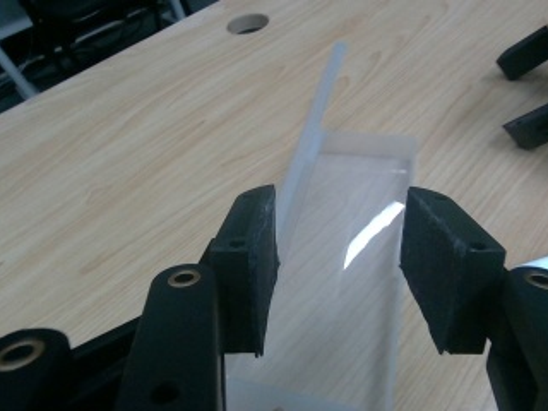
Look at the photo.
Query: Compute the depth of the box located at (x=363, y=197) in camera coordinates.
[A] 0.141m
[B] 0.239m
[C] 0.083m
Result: [B] 0.239m
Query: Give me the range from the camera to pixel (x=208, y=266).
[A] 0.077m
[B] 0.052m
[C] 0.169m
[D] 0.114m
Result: [A] 0.077m
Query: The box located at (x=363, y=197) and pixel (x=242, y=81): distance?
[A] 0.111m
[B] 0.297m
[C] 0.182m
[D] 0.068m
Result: [C] 0.182m
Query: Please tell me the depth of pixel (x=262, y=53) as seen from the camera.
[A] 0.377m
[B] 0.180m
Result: [A] 0.377m
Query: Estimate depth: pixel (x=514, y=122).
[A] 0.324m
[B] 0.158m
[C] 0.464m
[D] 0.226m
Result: [D] 0.226m
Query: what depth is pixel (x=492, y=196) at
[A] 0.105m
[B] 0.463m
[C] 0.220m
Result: [C] 0.220m
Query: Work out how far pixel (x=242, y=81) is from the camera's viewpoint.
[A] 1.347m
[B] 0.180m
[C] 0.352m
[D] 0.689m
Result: [C] 0.352m
